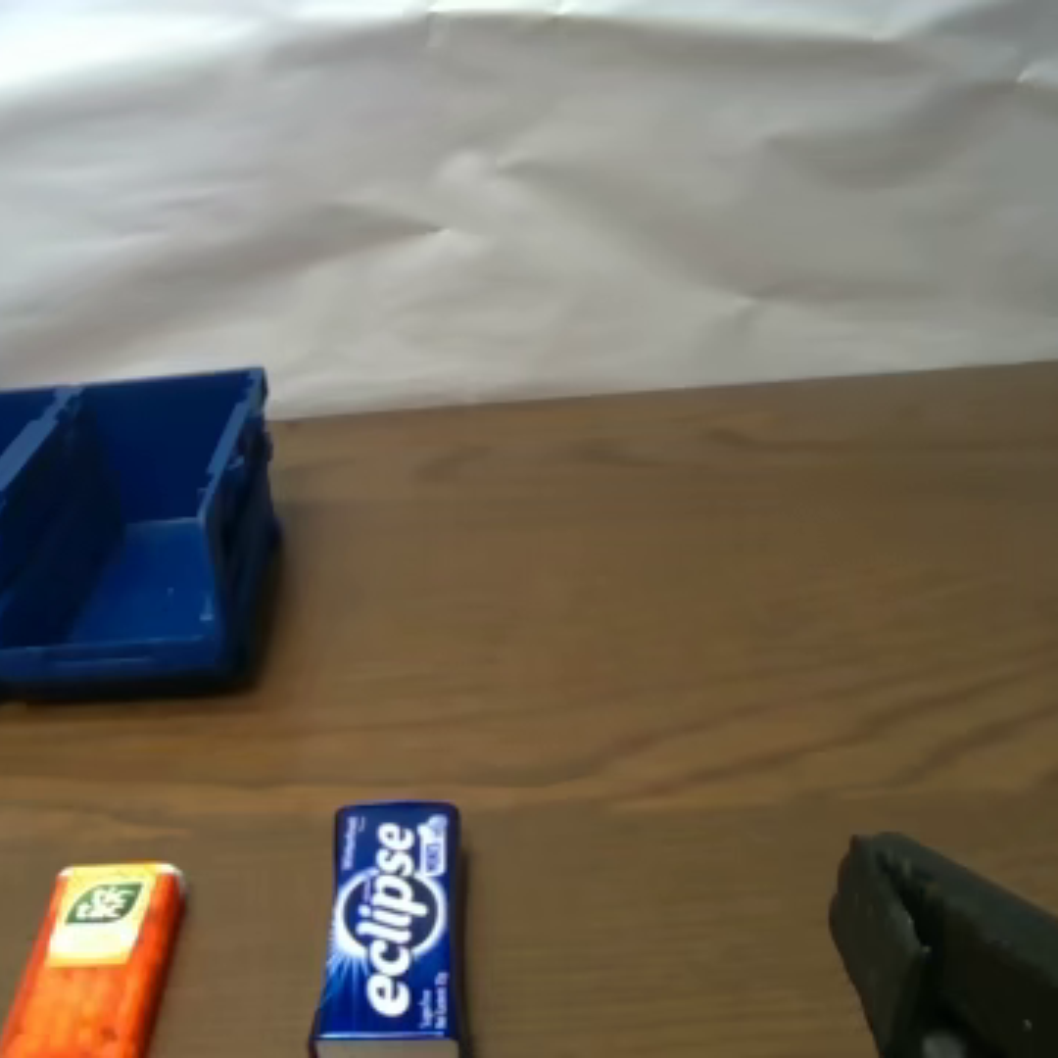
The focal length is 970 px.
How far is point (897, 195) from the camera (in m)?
0.548
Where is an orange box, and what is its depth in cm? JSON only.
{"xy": [86, 1000], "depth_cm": 26.0}
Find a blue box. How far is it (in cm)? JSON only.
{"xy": [7, 542], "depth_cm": 39.6}
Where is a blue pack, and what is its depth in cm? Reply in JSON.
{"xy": [392, 965], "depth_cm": 25.3}
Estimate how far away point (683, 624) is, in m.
0.406
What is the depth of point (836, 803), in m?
0.316
